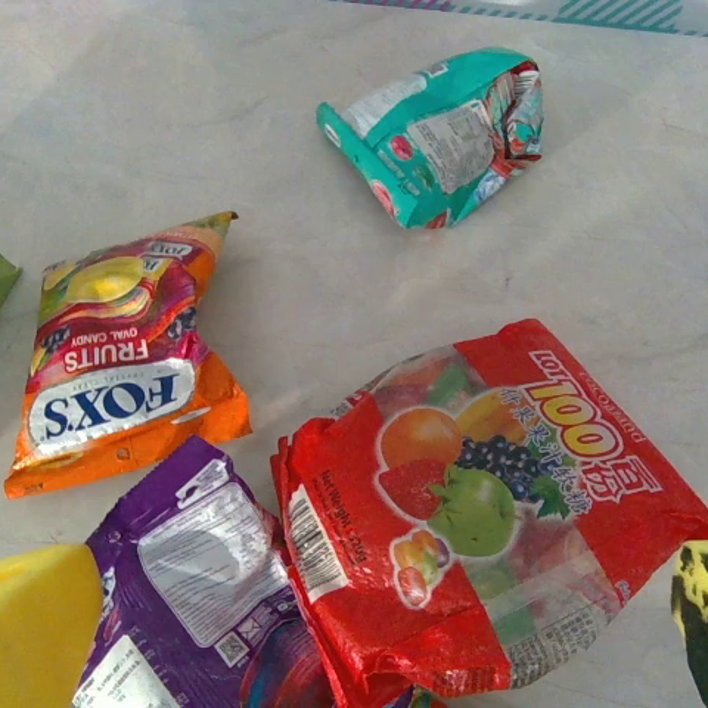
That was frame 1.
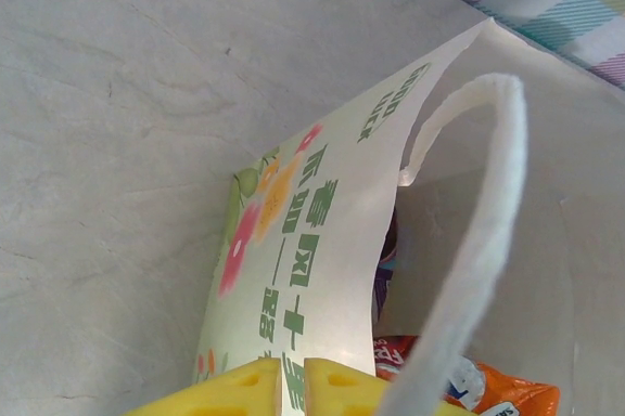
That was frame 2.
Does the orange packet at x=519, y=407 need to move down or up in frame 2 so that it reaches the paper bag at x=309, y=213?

up

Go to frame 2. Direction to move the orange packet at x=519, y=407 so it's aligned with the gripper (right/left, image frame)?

left

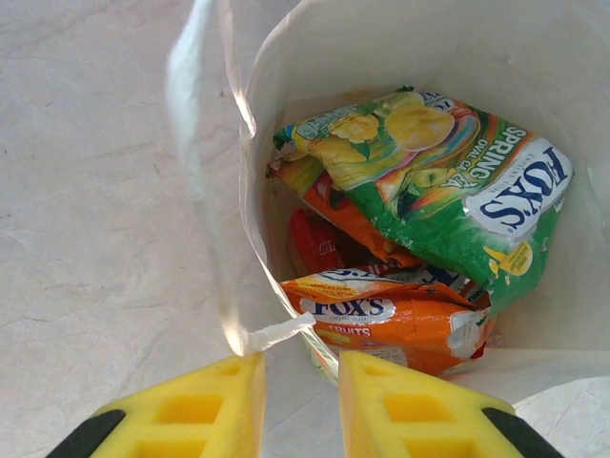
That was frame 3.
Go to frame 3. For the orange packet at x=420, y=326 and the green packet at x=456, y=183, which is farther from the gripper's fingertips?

the green packet

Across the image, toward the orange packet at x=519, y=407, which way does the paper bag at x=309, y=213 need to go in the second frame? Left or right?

right

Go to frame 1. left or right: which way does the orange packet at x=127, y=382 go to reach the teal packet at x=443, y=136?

right

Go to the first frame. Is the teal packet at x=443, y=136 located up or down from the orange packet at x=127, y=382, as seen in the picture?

up

